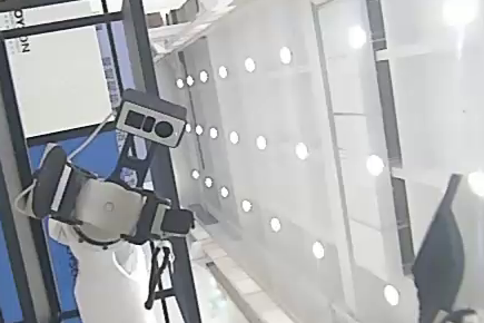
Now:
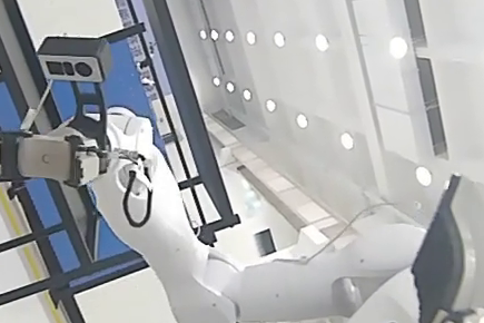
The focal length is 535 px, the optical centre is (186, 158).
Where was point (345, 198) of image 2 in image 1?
[312, 309]
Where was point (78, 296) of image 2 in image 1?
out of view
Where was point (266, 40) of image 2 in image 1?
[248, 142]
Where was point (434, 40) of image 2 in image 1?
[409, 162]
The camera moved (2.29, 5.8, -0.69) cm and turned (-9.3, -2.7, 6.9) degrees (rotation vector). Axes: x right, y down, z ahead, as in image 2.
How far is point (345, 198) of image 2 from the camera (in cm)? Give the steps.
In image 1: (312, 309)
Lens distortion: small
Without the rotation = (312, 309) rotated by (9.3, 2.7, -6.9) degrees = (347, 203)
Disparity in y = 203 − 198 = 5 px, too small to triangulate
Depth by eye ≈ 654.2 cm
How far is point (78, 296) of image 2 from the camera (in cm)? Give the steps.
In image 1: out of view, so can't triangulate
Depth by eye ≈ 348.9 cm
